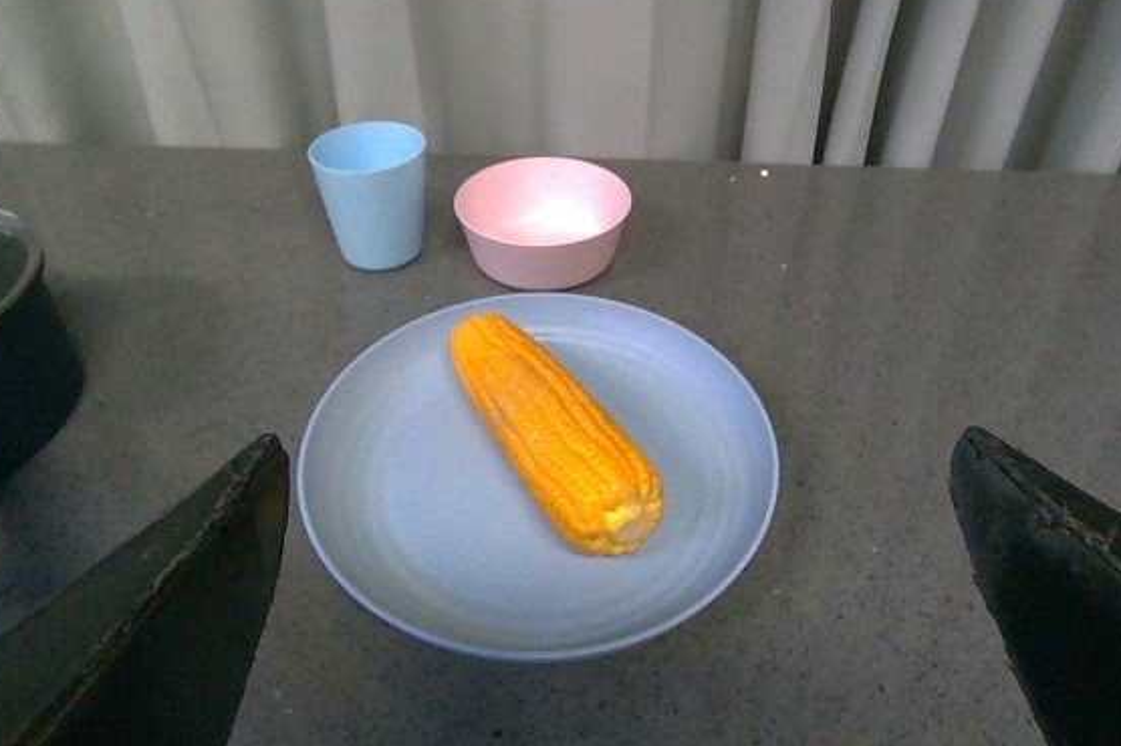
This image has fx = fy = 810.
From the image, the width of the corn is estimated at 48 mm.
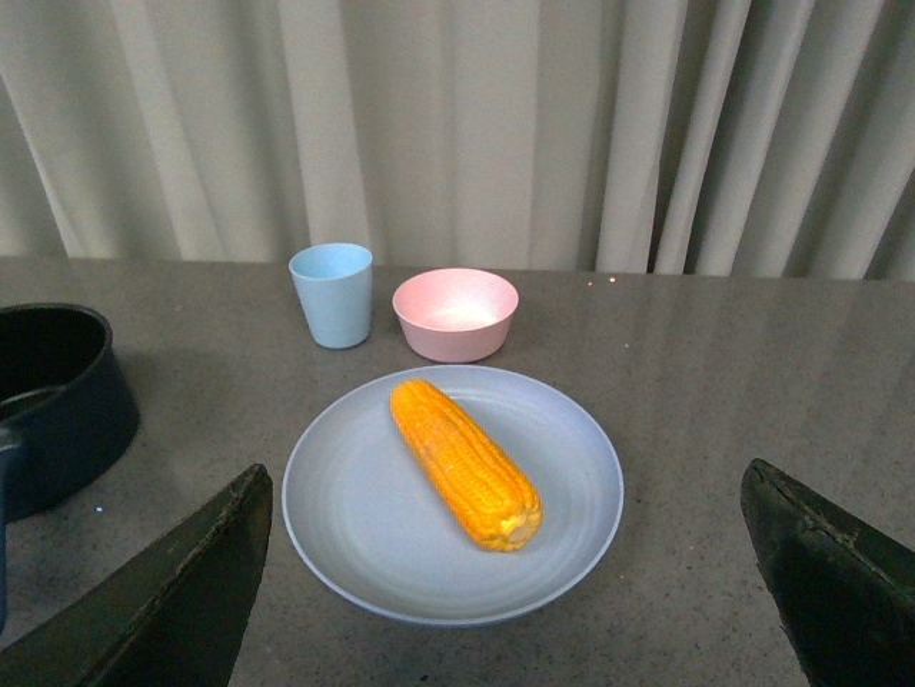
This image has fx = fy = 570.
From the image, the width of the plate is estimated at 219 mm.
